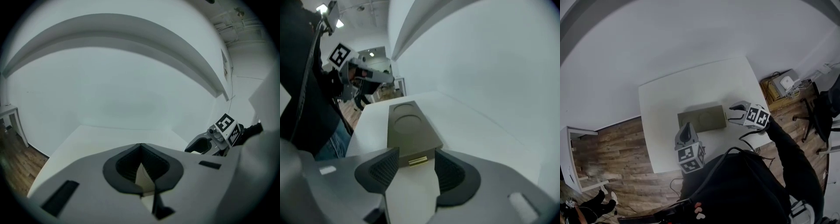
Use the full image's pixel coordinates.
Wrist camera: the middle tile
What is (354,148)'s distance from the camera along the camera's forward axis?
20.0cm

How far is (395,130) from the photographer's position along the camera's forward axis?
0.628ft

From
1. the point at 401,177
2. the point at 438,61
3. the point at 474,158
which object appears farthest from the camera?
the point at 438,61

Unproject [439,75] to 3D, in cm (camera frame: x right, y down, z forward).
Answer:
(16.1, -30.2, 58.1)

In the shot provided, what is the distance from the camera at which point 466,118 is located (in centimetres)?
31.7

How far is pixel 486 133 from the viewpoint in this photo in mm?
232

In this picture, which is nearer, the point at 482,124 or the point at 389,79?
the point at 389,79

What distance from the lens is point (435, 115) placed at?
349mm

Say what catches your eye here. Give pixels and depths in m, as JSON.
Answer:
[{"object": "small gold packet", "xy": [418, 160], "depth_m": 0.144}, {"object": "tray", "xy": [407, 130], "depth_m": 0.192}]

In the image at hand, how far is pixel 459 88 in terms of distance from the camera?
0.439 metres

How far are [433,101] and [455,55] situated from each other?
320mm

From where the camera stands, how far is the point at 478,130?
0.252m

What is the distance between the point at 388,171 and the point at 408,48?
152.8 cm

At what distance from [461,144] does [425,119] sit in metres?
0.138

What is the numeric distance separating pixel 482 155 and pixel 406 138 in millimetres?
222

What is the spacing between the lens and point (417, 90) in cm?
117.0

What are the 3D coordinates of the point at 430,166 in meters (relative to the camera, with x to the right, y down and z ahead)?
(0.026, 0.129, 0.160)
